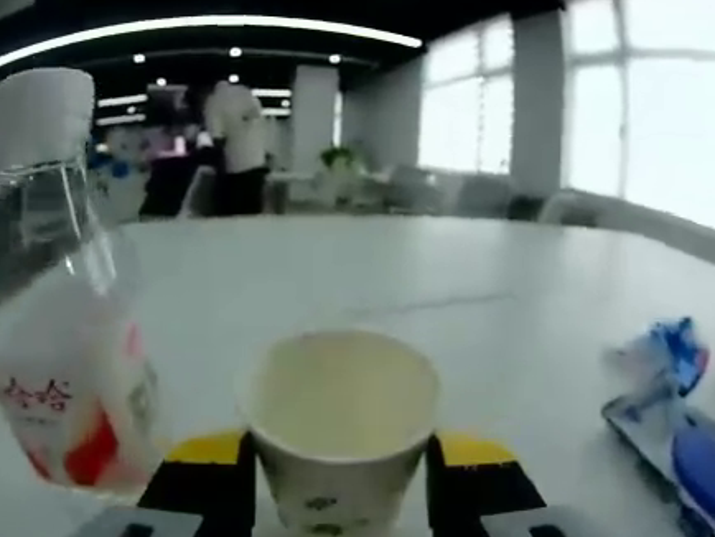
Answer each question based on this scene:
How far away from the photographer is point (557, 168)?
2.461 m

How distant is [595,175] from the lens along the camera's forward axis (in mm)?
2166

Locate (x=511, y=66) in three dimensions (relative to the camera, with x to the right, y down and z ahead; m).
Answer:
(1.509, -1.956, 2.743)

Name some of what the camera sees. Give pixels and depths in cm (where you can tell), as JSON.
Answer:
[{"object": "white table", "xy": [455, 285], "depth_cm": 45.7}, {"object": "clear bottle", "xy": [60, 335]}, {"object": "white paper cup", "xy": [341, 401], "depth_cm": 13.5}]

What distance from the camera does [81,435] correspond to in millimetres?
60

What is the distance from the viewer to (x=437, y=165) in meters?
4.133

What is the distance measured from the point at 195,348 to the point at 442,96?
441.3 centimetres

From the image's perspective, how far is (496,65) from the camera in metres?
2.959

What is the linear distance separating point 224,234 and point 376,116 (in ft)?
18.190

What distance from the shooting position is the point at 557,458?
16.2cm

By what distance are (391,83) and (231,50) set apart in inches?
98.28

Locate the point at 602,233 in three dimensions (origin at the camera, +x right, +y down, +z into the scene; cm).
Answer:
(106.4, -16.5, 124.5)

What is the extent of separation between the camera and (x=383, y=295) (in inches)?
15.92

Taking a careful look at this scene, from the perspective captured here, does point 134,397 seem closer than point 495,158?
Yes

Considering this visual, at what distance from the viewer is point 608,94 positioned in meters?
1.883

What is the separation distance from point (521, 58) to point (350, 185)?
210.0cm

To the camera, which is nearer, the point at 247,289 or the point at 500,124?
the point at 247,289

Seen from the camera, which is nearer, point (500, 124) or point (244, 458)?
point (244, 458)
